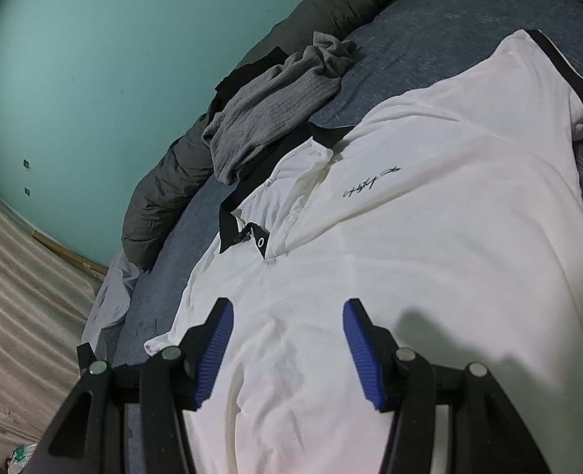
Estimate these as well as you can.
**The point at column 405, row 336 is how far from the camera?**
4.9 inches

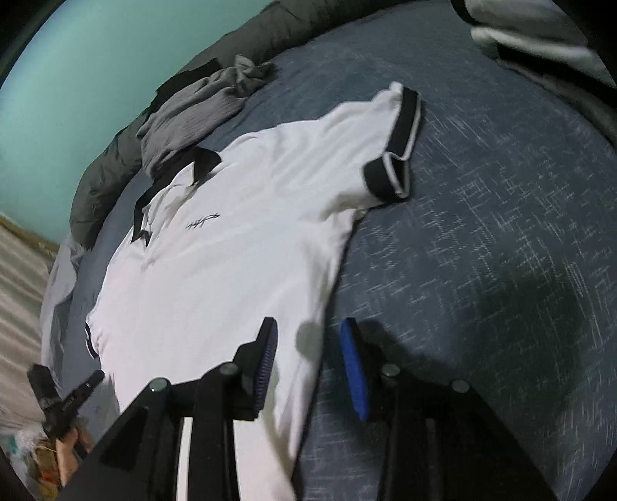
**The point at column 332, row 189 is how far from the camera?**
6.3 inches

